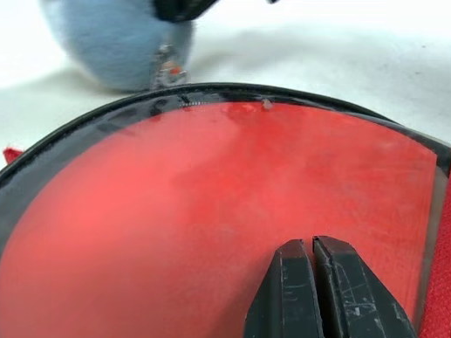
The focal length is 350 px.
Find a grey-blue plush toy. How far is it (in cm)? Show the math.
Position in the image: (132, 50)
Edges: (61, 45), (190, 45)
Size in pixels = 190 − 61 = 129 px
Real size ≈ 6.8 cm
Depth = focal length × real size ÷ size in pixels = 350 × 6.8 ÷ 129 = 18.4 cm
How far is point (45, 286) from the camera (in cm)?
10.2
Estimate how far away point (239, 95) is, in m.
0.16
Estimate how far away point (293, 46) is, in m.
0.24
